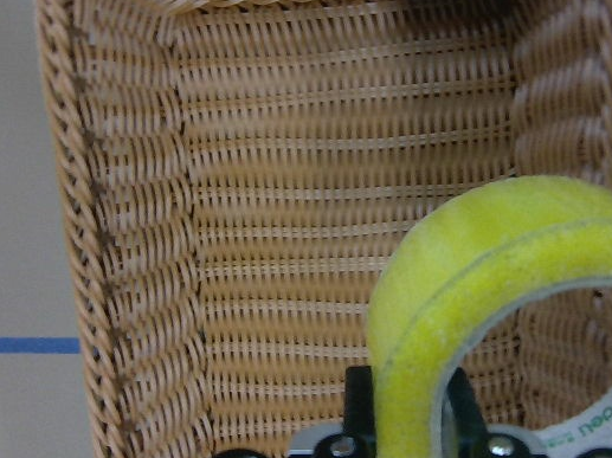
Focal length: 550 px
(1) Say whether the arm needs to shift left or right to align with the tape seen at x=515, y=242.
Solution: Right
